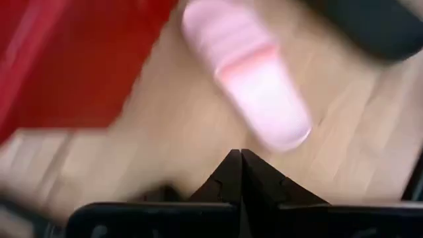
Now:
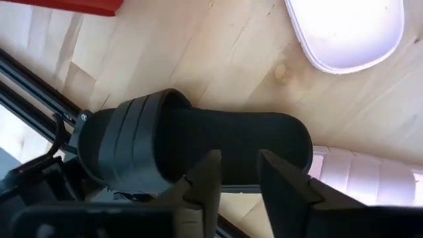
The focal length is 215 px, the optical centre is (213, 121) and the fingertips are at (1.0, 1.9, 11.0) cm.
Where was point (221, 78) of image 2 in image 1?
[202, 166]
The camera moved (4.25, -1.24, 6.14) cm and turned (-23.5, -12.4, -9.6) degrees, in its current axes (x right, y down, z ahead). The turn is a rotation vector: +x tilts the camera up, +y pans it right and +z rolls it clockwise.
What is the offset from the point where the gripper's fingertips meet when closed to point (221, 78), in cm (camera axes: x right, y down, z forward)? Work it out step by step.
Same point in image 1: (202, 166)
Lens distortion: small
Without the rotation = (202, 166) rotated by (23.5, 12.4, 9.6) degrees = (249, 78)
Parallax in x = 249 − 221 = 28 px
Pixels from centre = 249 − 213 = 36 px
Depth = (focal length × move right − pixels from centre × move ahead) / parallax = (215 × 4.25 − 36 × 6.14) / 28 = (913.75 − 221.04) / 28 = 692.71 / 28 = 24.7 cm
Right of the camera = (x − centre x) × depth / focal length = (221 − 213) × 24.7 / 215 = 0.9 cm
Down from the camera = (y − centre y) × depth / focal length = (78 − 121) × 24.7 / 215 = -4.9 cm
From the fingertips = (right, down, depth) − fingertips = (0.9, -4.9, 24.7) − (1.0, 1.9, 11.0) = (-0.1, -6.8, 13.7) cm
Is that point where the fingertips would close? no
